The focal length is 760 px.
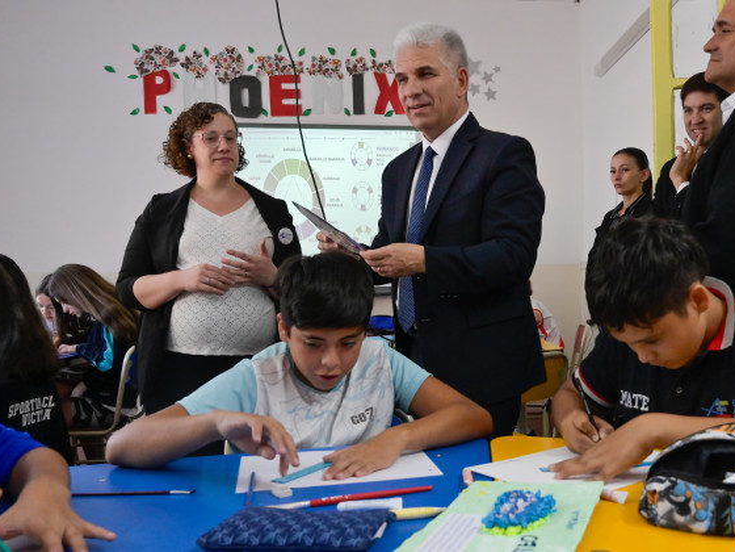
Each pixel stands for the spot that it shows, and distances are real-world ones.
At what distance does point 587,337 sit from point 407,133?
203 centimetres

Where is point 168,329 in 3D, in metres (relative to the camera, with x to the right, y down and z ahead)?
(-0.60, 0.16, 2.32)

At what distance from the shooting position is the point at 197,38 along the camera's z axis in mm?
5423

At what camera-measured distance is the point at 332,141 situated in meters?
5.43

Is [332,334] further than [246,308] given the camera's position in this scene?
No

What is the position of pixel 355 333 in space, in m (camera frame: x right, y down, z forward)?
(-0.03, 0.12, 1.55)

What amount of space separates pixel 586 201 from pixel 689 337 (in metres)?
4.46

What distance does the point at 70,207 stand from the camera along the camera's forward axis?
5.42 m

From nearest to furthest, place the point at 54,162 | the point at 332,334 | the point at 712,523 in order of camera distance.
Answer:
the point at 712,523 < the point at 332,334 < the point at 54,162

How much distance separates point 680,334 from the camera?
1.28 meters

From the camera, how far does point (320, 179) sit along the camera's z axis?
5442mm

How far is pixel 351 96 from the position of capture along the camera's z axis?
17.9 feet

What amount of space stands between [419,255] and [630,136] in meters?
3.11

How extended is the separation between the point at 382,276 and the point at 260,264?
1.53 feet

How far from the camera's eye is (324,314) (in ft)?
4.98

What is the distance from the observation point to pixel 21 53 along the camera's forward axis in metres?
5.36

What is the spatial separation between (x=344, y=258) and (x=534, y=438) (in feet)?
1.79

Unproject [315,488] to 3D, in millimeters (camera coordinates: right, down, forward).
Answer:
(-82, 336, 1205)

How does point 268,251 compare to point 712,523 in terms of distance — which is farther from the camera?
point 268,251

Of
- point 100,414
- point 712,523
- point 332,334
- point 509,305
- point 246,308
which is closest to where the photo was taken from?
point 712,523

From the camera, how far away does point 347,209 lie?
5458mm

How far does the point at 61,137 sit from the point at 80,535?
4.92 metres

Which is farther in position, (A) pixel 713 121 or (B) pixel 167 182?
(B) pixel 167 182
